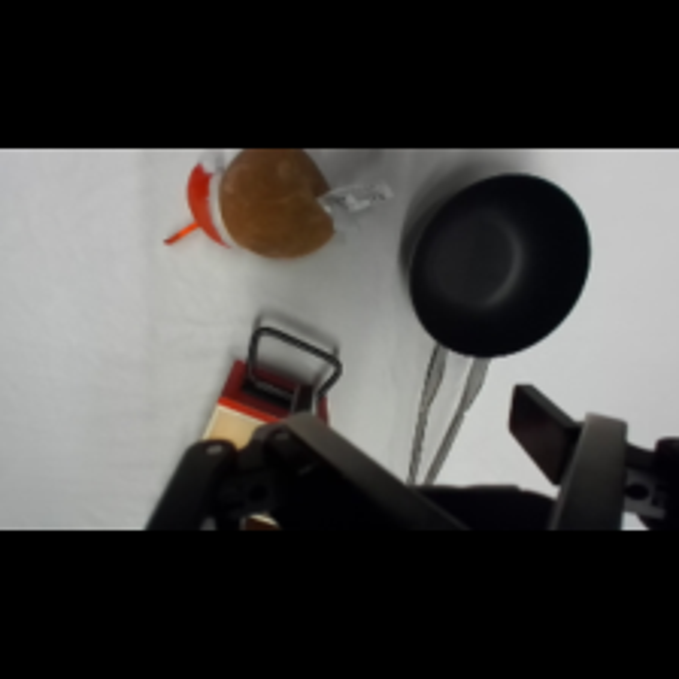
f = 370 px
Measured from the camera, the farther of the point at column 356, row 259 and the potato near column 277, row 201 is the point at column 356, row 259.
